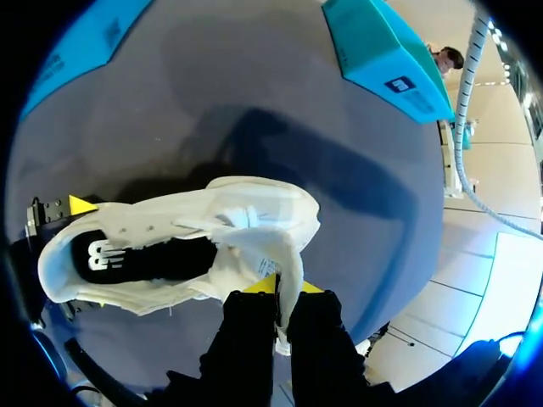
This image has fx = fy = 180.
Query: Say the depth of the dark insole @ (162, 259).
[a] 16.5 centimetres
[b] 48.4 centimetres
[c] 9.6 centimetres
[d] 28.3 centimetres
Result: a
Query: Which sits further from the lens, the spot at pixel (397, 259) or the spot at pixel (265, 88)?
[a] the spot at pixel (397, 259)
[b] the spot at pixel (265, 88)
Result: a
Query: Estimate the distance from the camera to the spot at pixel (207, 184).
[a] 12.9 centimetres
[b] 18.5 centimetres
Result: b
Query: Could you estimate how far the spot at pixel (338, 211) is from the camera?
[a] 7.3 centimetres
[b] 3.8 centimetres
[c] 26.9 centimetres
[d] 14.0 centimetres
Result: c
Query: Which sits in front relative to the camera, the spot at pixel (212, 140) or the spot at pixel (384, 164)?
[a] the spot at pixel (212, 140)
[b] the spot at pixel (384, 164)
Result: a
Query: What distance is the spot at pixel (385, 138) from the camera at?
[a] 7.8 centimetres
[b] 12.5 centimetres
[c] 19.9 centimetres
[d] 31.7 centimetres
Result: d
Query: What's the length of the vector from the dark insole @ (162, 259) to the spot at pixel (265, 88)?
[a] 12.5 centimetres
[b] 25.0 centimetres
Result: b
Query: The spot at pixel (207, 184) is how far from the spot at pixel (212, 140)?
[a] 5.1 centimetres
[b] 3.0 centimetres
Result: a
